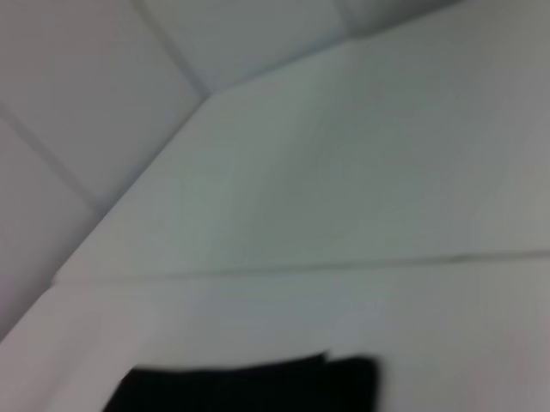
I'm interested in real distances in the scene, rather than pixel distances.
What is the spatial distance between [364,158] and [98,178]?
0.568m

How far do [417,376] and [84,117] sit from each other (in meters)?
0.805

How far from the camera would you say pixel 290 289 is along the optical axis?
49.8 centimetres

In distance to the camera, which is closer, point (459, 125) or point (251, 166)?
point (459, 125)

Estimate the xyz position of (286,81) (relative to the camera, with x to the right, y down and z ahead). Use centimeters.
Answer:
(1.2, -23.7, 98.3)

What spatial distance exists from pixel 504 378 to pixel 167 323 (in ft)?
1.189

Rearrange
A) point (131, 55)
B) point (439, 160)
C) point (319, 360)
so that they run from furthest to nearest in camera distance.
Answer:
1. point (131, 55)
2. point (439, 160)
3. point (319, 360)

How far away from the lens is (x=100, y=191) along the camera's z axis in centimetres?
97.6

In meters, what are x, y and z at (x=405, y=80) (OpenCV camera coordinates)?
(0.171, -0.174, 0.718)

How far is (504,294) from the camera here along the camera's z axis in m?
0.365

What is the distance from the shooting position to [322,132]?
731 mm

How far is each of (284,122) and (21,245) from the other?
476 millimetres

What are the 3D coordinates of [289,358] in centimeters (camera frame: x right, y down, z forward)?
(0.7, 12.5, 43.0)

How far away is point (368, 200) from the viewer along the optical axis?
0.542 meters

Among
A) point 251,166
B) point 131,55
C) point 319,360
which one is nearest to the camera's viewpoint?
point 319,360

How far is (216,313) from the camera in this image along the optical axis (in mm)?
534

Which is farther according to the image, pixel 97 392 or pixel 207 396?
pixel 97 392

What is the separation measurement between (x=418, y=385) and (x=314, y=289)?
15.1cm

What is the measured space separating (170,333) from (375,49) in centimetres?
57.9

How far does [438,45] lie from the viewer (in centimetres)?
75.0

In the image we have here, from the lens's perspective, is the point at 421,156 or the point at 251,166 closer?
the point at 421,156

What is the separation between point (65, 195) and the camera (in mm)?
924

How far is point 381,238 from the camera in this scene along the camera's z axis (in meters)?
0.483
